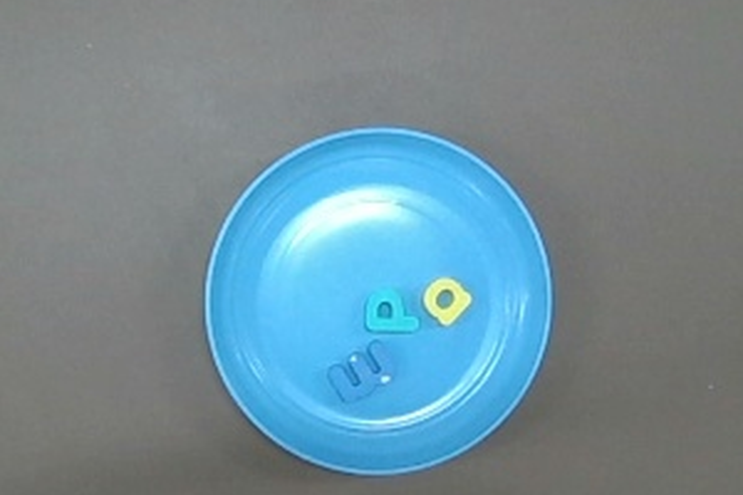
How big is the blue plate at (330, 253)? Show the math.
Actual size ≈ 19.6 cm
Opposite edges: (206, 301), (551, 301)
Size in pixels = 551 - 206 = 345 px
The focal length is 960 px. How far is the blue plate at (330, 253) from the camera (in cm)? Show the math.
Distance from the camera = focal length * actual size / size in pixels = 960 * 19.6 / 345 = 54.5 cm
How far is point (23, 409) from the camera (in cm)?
56.5
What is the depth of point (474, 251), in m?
0.558
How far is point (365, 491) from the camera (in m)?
0.573
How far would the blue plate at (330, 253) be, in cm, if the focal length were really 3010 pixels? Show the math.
Distance from the camera = focal length * actual size / size in pixels = 3010 * 19.6 / 345 = 171.0 cm
